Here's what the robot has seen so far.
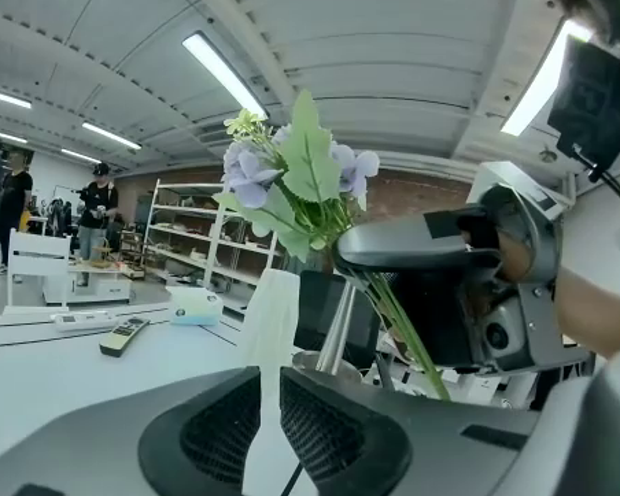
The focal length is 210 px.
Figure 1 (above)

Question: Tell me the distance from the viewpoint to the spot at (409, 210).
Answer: 8.9 feet

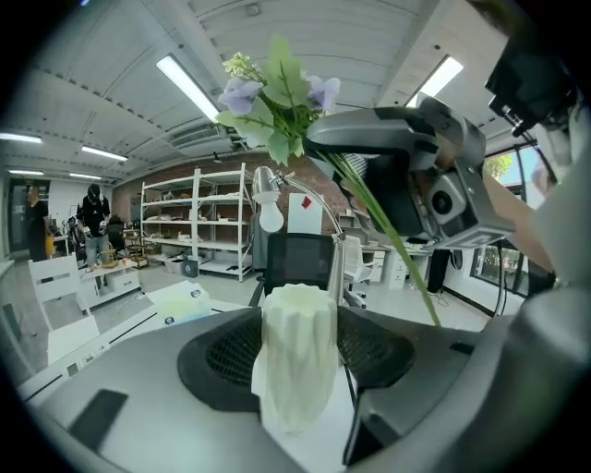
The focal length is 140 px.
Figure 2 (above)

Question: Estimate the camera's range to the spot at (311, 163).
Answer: 8.4 feet

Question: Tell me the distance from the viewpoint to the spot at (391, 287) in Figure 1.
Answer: 0.4 feet

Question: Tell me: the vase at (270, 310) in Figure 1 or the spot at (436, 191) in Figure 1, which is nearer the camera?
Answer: the vase at (270, 310) in Figure 1

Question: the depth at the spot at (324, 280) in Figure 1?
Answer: 3.7 feet

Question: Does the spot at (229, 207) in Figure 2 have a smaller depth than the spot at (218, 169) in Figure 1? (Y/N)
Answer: Y

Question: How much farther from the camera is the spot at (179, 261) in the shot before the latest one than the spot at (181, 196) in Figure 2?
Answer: 4.3 feet

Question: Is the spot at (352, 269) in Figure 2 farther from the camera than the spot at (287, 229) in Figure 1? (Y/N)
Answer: Y

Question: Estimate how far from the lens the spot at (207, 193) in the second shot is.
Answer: 8.8 feet

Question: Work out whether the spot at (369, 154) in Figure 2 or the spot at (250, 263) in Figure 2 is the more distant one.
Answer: the spot at (250, 263) in Figure 2

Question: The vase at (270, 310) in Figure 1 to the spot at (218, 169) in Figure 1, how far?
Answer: 13.6 feet

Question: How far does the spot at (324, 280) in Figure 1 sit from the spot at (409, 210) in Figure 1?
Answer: 6.9 feet

